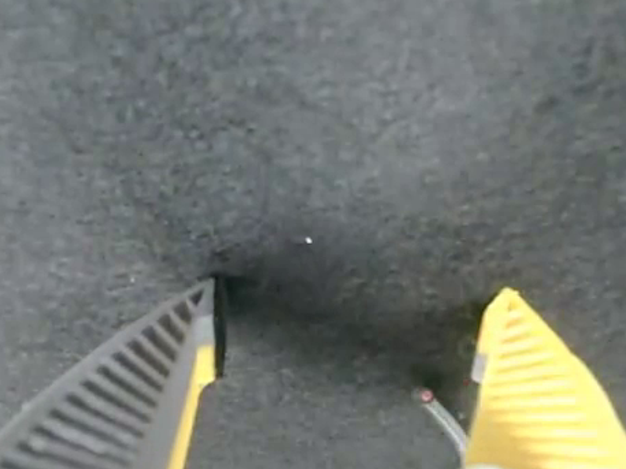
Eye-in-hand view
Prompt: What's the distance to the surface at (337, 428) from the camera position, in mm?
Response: Depth: 259 mm.

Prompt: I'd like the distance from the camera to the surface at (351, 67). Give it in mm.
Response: I'd say 154 mm.

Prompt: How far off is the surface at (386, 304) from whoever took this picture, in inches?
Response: It's about 8.3 in away.

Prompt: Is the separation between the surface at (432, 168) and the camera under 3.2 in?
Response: No.

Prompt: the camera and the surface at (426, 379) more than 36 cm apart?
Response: No.

